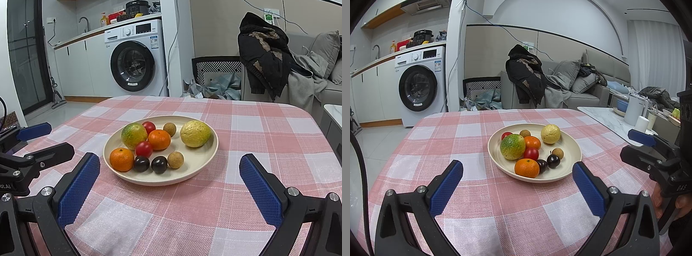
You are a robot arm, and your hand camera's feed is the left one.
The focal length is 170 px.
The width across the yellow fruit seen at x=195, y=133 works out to 0.051 meters.
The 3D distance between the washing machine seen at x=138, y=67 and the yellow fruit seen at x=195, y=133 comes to 1.447 meters.
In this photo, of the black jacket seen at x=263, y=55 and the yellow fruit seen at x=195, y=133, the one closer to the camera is the yellow fruit.
